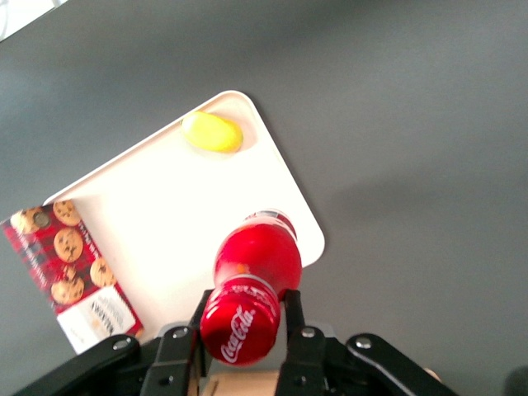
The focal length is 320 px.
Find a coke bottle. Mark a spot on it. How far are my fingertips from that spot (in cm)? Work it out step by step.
Where the fingertips would meet: at (247, 307), depth ~ 15.5 cm
Coke bottle: at (254, 289), depth ~ 11.3 cm
Ahead = object depth - fingertip depth = 11.3 - 15.5 = -4.2 cm
Right of the fingertips ~ 0.5 cm
Down from the fingertips ~ -2.1 cm
Distance = sqrt(ahead**2 + right**2 + down**2) = sqrt((-4.2)**2 + 0.5**2 + (-2.1)**2) = 4.7 cm
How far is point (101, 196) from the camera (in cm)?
47.1
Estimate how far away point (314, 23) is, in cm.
40.8
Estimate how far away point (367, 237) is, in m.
0.44
